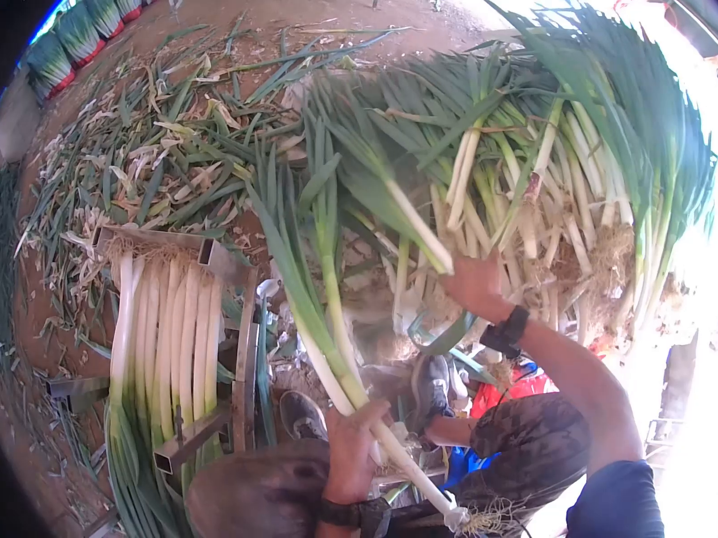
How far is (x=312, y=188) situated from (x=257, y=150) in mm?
314

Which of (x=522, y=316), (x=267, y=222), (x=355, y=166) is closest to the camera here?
(x=522, y=316)

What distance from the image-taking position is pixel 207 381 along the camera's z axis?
43.3cm

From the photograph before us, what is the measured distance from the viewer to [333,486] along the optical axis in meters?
0.259

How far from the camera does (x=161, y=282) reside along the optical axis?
1.502ft

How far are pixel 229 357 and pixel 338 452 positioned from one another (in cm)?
46.8

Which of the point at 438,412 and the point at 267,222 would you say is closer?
the point at 267,222

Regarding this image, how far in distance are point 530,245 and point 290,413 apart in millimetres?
656

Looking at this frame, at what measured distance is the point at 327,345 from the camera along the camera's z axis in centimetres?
38.0

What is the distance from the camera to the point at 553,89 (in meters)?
0.473

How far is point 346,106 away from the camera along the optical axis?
78.9cm

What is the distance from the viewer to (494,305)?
35.7cm

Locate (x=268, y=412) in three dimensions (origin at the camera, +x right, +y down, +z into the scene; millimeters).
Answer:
(-243, 371, 623)

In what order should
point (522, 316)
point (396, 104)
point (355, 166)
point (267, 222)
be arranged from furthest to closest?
1. point (396, 104)
2. point (355, 166)
3. point (267, 222)
4. point (522, 316)

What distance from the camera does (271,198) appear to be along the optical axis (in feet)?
2.004

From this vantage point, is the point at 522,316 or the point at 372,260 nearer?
the point at 522,316

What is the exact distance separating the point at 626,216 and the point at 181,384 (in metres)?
0.894

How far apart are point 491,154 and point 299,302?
0.514 meters

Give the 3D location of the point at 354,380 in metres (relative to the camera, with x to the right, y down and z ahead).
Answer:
(-0.008, 0.153, 0.357)

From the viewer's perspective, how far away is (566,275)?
1.490 ft

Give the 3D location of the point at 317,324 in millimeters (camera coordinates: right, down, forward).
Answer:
(-63, 83, 402)

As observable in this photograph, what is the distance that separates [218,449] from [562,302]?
0.812m
